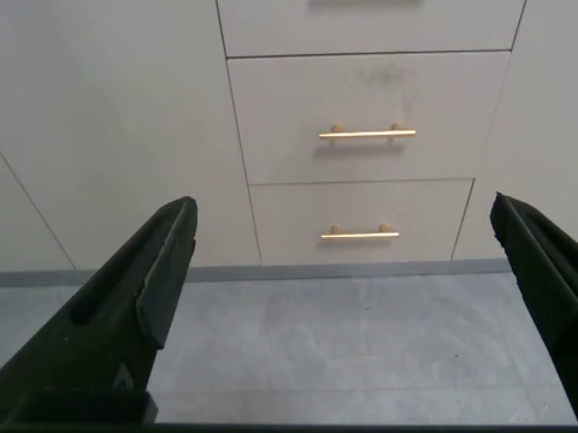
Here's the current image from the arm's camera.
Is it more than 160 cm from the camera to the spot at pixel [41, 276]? no
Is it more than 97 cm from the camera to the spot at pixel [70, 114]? no
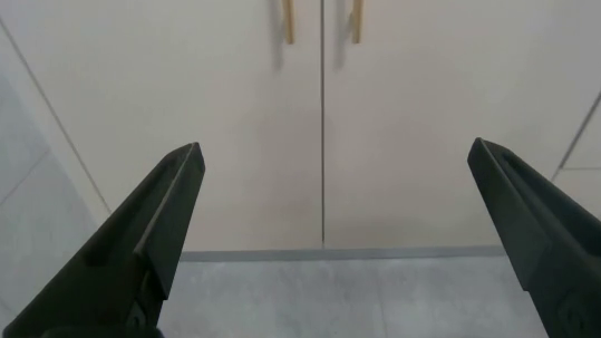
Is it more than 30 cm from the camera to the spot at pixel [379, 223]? yes
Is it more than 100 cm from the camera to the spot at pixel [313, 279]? no
